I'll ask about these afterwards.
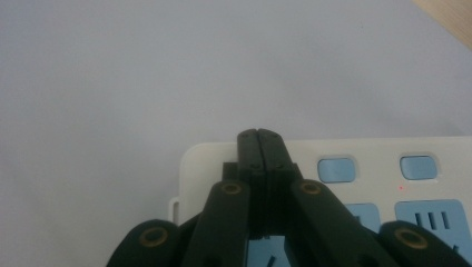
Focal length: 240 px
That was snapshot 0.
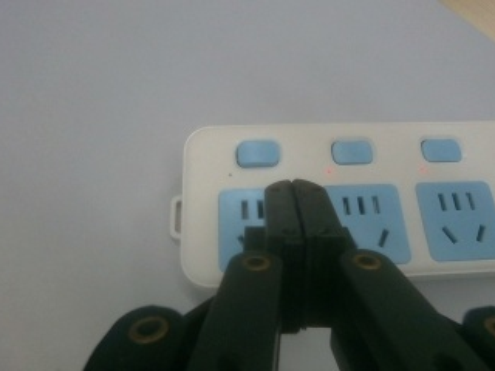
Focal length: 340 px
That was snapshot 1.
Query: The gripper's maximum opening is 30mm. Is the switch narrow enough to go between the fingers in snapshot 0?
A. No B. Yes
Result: B.
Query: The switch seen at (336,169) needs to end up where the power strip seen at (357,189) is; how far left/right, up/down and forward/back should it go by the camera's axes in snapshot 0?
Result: right 9mm; down 9mm; back 2mm
